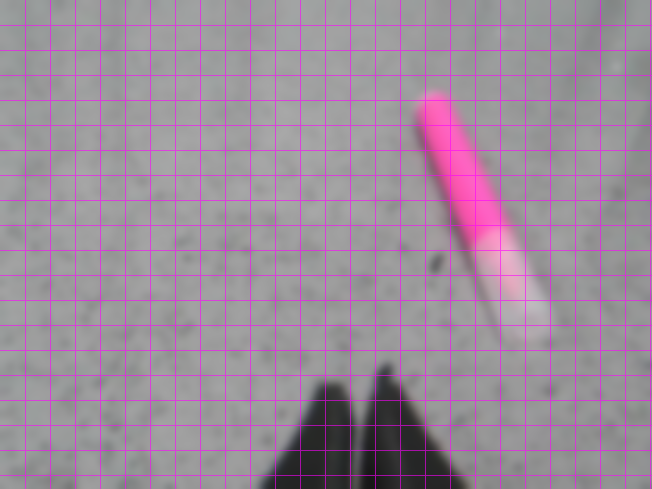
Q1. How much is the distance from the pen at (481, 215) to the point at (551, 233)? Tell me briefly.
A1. Roughly 3.5 centimetres.

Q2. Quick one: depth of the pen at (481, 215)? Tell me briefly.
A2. Depth: 22.4 centimetres.

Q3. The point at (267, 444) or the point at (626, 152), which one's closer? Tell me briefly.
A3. The point at (267, 444), it seems.

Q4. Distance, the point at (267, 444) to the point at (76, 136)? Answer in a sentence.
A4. I'd say 14.7 centimetres.

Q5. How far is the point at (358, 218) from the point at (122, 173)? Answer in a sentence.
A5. That's roughly 8.0 centimetres.

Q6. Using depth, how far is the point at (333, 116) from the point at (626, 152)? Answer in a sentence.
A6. That's roughly 12.4 centimetres.

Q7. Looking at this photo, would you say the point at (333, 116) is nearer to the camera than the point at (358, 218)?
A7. No.

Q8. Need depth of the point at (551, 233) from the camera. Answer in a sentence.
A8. I'd estimate 24.4 centimetres.

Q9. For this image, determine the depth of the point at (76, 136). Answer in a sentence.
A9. It's 26.0 centimetres away.

